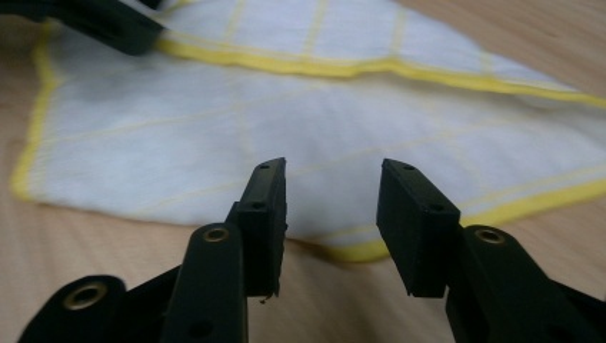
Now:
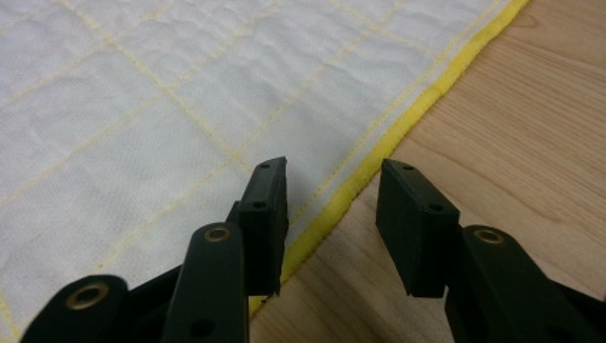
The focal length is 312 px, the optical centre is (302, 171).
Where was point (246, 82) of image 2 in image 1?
hidden
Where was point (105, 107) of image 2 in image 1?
hidden
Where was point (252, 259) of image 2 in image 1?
on the gripper
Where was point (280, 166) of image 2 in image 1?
on the gripper
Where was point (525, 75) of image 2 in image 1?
out of view
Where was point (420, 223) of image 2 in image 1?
on the gripper
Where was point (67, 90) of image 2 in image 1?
hidden
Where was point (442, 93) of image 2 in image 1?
out of view
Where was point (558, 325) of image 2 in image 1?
on the gripper
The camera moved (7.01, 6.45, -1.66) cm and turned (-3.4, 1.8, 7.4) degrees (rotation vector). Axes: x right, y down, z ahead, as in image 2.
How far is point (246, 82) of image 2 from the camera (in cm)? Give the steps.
Same point in image 1: hidden, so can't triangulate
Depth by eye ≈ 14.2 cm
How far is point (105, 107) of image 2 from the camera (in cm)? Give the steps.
Same point in image 1: hidden, so can't triangulate
Depth by eye ≈ 13.7 cm
